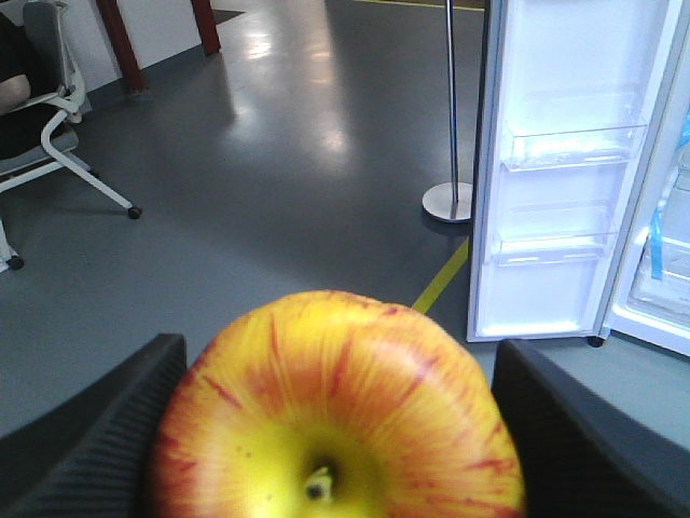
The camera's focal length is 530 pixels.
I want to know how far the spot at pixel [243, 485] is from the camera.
8.8 centimeters
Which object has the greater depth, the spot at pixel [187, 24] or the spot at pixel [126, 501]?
the spot at pixel [187, 24]
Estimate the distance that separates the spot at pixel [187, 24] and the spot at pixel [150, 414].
411.9 centimeters
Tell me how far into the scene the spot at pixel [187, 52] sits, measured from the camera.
382.2 centimeters
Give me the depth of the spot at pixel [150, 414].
9.0 centimeters
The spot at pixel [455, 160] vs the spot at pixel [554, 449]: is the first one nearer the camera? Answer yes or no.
no
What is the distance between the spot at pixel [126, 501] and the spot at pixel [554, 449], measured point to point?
6.8 centimeters
